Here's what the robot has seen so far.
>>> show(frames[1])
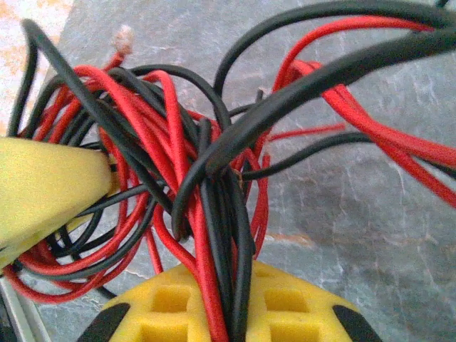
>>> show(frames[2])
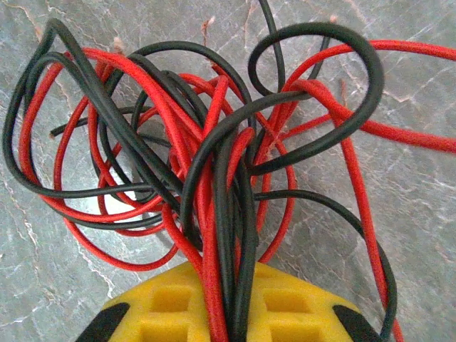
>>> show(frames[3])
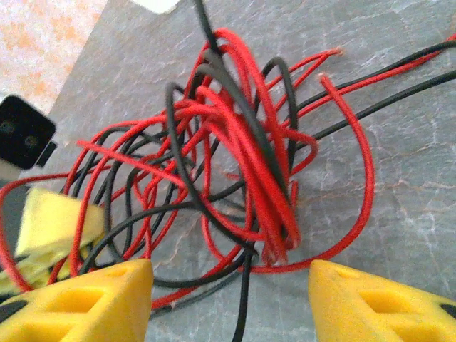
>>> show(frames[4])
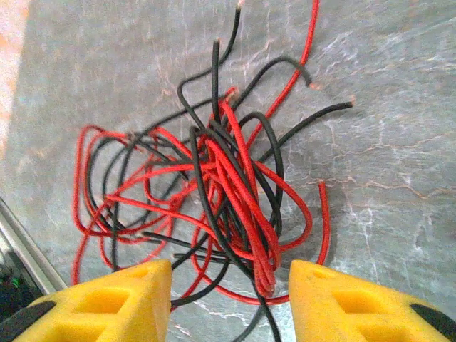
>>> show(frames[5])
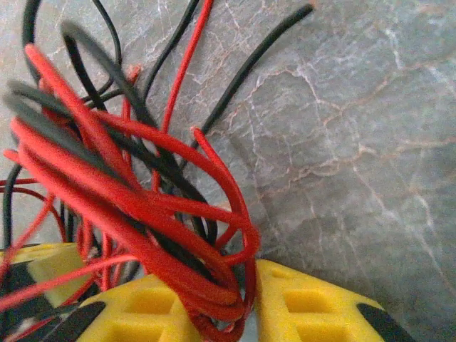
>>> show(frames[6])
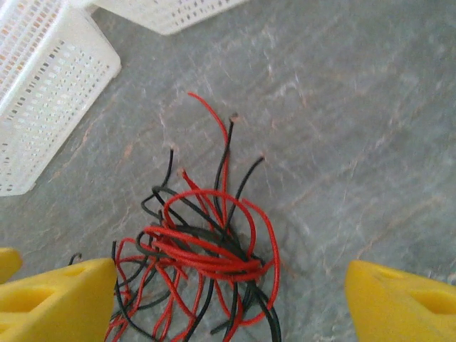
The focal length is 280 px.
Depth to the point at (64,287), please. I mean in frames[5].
145 millimetres
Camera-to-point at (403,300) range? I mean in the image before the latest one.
70 millimetres
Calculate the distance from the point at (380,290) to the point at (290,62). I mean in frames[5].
73 millimetres
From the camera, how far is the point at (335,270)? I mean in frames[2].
132 millimetres
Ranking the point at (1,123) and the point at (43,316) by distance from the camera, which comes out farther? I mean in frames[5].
the point at (1,123)
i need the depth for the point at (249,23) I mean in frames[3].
247 millimetres
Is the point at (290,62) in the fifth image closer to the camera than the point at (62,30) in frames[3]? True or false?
true
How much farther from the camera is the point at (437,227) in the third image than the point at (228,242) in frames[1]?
53 millimetres
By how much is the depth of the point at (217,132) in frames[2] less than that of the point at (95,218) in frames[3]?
83 millimetres
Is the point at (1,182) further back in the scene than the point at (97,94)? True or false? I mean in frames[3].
false
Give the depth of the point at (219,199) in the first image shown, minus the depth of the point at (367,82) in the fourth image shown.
-83 millimetres
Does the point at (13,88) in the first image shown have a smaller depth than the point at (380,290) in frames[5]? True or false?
false
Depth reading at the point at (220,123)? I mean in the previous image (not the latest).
112 millimetres
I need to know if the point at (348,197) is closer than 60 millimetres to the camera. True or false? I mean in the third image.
false
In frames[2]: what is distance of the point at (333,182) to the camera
134 millimetres
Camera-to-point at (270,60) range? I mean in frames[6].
260 millimetres
